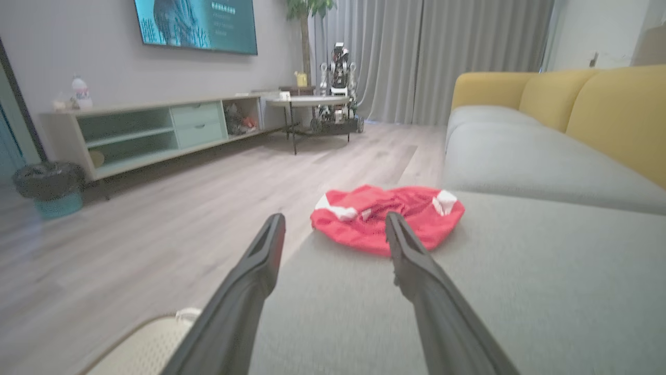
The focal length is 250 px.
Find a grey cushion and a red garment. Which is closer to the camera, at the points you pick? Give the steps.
Grey cushion: pixel (519, 160), depth ≈ 79.1 cm
Red garment: pixel (347, 216), depth ≈ 42.9 cm
Compare the depths: 42.9 < 79.1
Closer: red garment
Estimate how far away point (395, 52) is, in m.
3.61
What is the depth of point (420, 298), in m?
0.07
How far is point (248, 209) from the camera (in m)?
1.37
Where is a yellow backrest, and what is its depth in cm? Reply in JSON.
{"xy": [551, 90], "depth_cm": 168.0}
